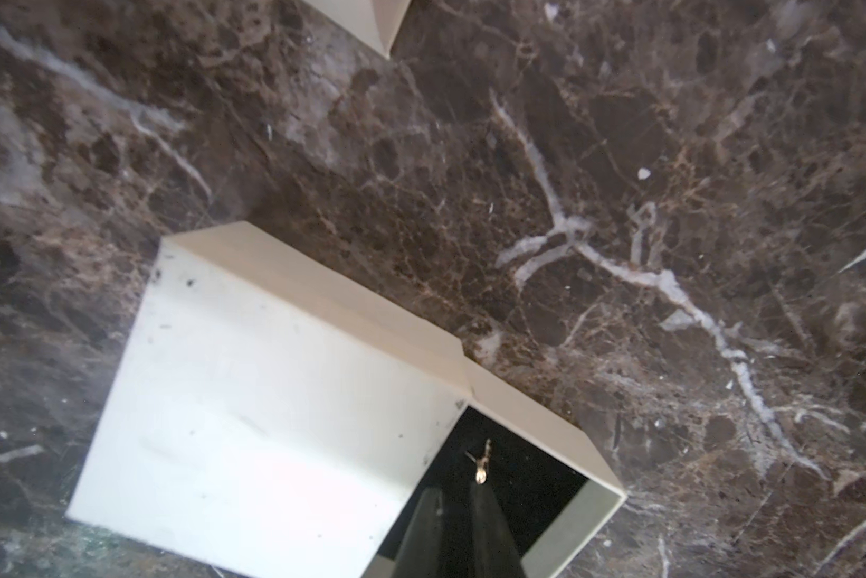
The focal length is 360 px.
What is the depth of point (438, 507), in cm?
8.5
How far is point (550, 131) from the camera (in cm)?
11.3
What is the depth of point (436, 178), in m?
0.113
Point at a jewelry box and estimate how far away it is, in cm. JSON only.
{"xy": [257, 383], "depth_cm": 8.7}
